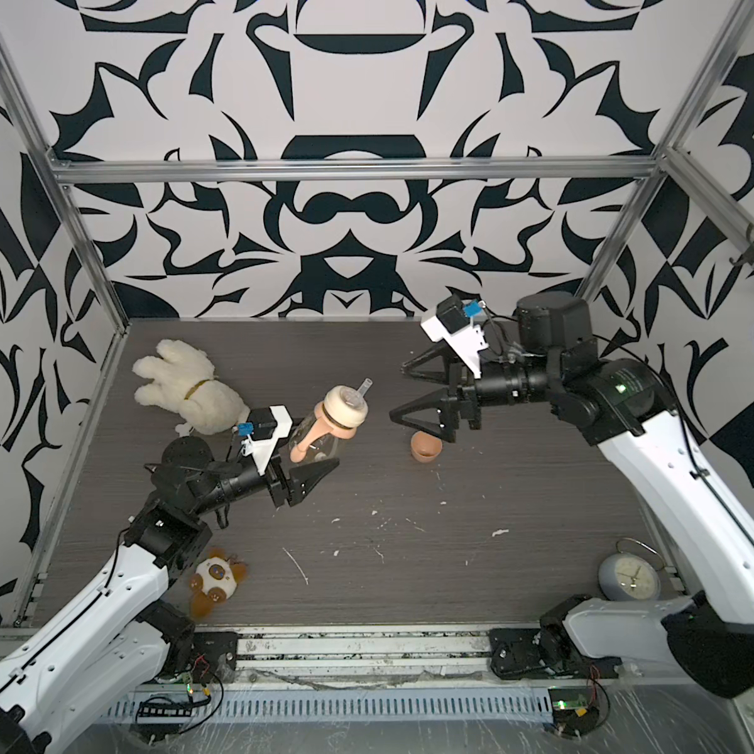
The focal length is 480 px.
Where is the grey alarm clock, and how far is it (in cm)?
(619, 572), 80.6 cm
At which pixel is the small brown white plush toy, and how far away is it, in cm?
(216, 579), 80.5 cm
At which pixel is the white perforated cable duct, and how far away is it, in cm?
(385, 705), 71.9 cm
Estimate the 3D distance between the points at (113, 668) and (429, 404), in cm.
48.4
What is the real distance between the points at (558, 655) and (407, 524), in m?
0.309
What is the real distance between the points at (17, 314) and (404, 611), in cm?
86.3
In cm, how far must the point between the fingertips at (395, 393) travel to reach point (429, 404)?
8.1
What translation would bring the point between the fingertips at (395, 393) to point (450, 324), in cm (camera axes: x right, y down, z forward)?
4.9, -8.0, -7.9
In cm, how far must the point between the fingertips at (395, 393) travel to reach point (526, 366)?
15.7
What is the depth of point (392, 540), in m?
0.877
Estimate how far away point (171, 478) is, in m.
0.537
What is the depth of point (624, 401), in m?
0.449
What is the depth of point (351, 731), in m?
0.695
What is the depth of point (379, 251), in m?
1.138
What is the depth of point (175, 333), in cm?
125.6
